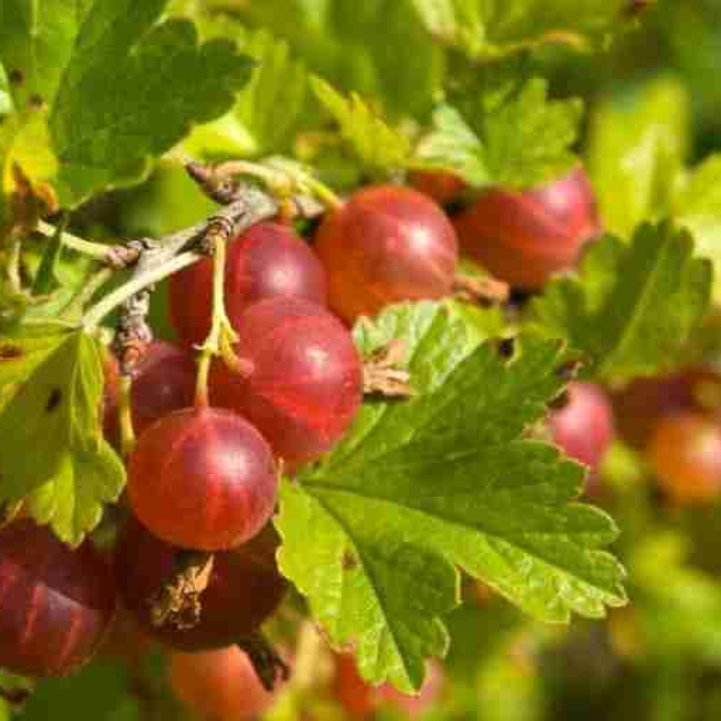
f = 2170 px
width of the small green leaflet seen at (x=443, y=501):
3.8 cm
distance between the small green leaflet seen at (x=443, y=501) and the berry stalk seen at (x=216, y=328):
3.3 cm
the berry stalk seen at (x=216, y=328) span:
1.7 cm
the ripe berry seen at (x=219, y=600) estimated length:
1.7 cm
